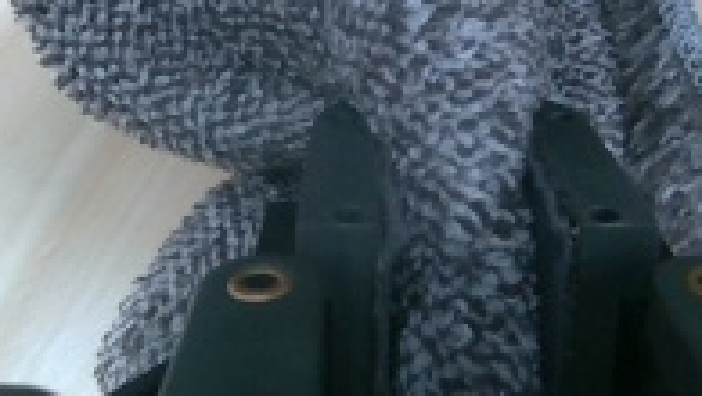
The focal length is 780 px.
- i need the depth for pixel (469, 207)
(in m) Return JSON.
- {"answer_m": 0.078}
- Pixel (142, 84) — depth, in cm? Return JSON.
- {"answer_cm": 9.7}
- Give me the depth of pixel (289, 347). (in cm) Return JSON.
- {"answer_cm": 6.3}
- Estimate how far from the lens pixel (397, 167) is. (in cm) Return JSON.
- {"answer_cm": 8.1}
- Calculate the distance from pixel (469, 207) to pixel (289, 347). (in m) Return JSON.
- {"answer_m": 0.025}
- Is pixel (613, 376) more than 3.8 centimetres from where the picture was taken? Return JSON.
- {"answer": true}
